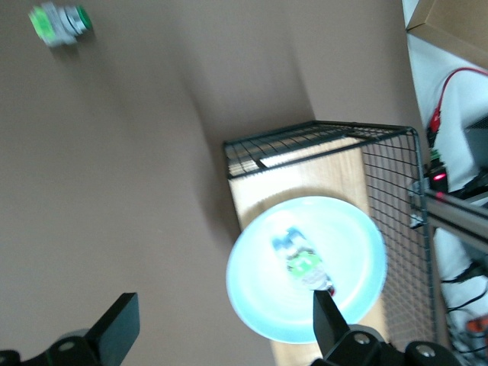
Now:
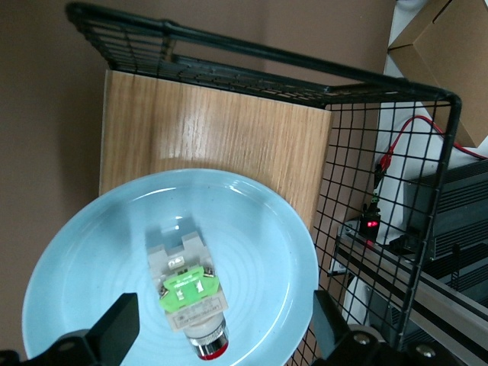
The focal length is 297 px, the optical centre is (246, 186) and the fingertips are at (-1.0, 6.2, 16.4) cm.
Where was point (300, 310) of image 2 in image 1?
[377, 263]
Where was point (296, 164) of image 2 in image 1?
[345, 174]
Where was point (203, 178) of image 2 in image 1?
[292, 204]
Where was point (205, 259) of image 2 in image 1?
[307, 247]
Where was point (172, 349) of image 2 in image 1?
[305, 300]
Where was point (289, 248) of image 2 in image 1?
[356, 226]
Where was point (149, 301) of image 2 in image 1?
[284, 275]
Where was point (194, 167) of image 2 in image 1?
[285, 200]
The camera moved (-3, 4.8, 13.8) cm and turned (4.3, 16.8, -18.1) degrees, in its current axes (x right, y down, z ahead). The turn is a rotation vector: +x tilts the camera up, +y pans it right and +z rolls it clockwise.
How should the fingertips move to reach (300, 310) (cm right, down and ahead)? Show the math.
Match in image 1: (377, 263)
Lens distortion: small
Without the rotation = (377, 263) rotated by (-4.3, -16.8, 18.1) degrees = (254, 303)
Disparity in x = 254 - 300 = -46 px
Pixels from centre = 254 - 246 = 8 px
Depth = (focal length * move right - pixels from centre * move ahead) / disparity = (297 * (-3) - 8 * 13.8) / (-46) = (-891 - 110.4) / (-46) = -1001.4 / (-46) = 21.8 cm
Right of the camera ~ 4.0 cm
Down from the camera ~ 9.2 cm
From the fingertips = (right, down, depth) - fingertips = (4.0, 9.2, 21.8) - (-1.0, 6.2, 16.4) = (5.0, 3.0, 5.4) cm
If I closed now, would that point be between the fingertips? no
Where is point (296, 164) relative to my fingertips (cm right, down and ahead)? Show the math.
Match in image 1: (345, 174)
Lens distortion: small
Without the rotation = (345, 174) rotated by (-4.3, -16.8, 18.1) degrees = (251, 213)
Disparity in y = 213 - 164 = 49 px
Pixels from centre = 213 - 186 = 27 px
Depth = (focal length * move down - pixels from centre * move ahead) / disparity = (297 * 4.8 - 27 * 13.8) / 49 = (1425.6 - 372.6) / 49 = 1053 / 49 = 21.5 cm
Right of the camera = (x - centre x) * depth / focal length = (296 - 246) * 21.5 / 297 = 3.6 cm
Down from the camera = (y - centre y) * depth / focal length = (164 - 186) * 21.5 / 297 = -1.6 cm
From the fingertips = (right, down, depth) - fingertips = (3.6, -1.6, 21.5) - (-1.0, 6.2, 16.4) = (4.6, -7.8, 5.1) cm
If I closed now, would that point be between the fingertips? no
